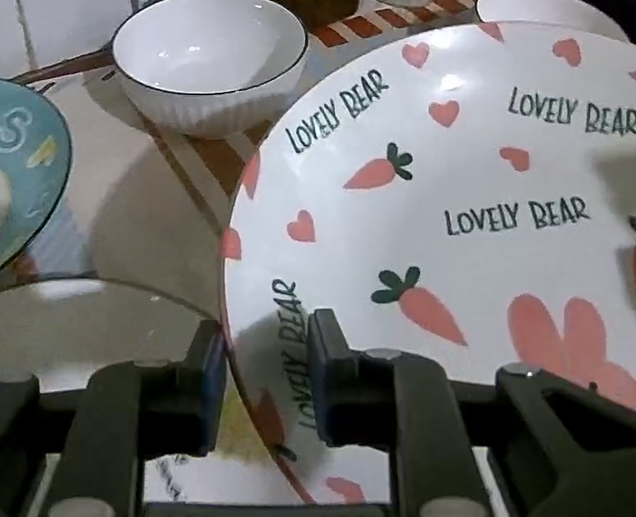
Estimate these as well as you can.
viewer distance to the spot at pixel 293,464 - 140 mm
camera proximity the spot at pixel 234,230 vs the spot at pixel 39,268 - The spot at pixel 234,230
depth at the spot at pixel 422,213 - 203 mm
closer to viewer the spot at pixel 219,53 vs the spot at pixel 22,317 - The spot at pixel 22,317
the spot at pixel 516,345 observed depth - 185 mm
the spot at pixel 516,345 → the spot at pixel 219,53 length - 303 mm
